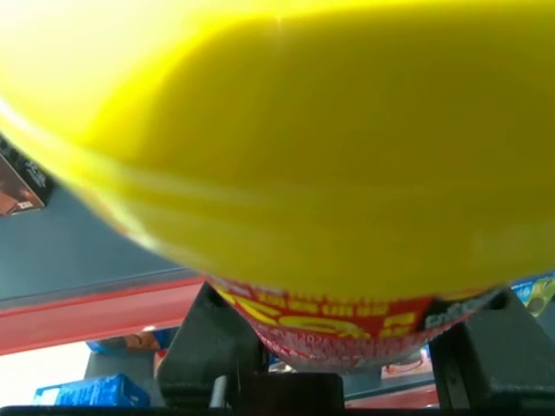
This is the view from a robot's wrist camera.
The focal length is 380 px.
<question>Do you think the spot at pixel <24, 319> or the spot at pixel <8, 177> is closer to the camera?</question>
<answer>spot at pixel <24, 319></answer>
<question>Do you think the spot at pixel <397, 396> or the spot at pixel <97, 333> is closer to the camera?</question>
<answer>spot at pixel <97, 333></answer>
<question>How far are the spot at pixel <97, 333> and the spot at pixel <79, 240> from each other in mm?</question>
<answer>83</answer>
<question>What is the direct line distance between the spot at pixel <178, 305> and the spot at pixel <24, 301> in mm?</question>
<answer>117</answer>
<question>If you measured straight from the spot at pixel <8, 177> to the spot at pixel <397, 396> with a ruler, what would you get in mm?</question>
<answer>590</answer>
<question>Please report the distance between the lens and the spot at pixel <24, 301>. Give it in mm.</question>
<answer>310</answer>
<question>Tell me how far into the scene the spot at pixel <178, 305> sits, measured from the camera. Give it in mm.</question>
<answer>310</answer>
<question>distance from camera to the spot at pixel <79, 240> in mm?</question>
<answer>350</answer>
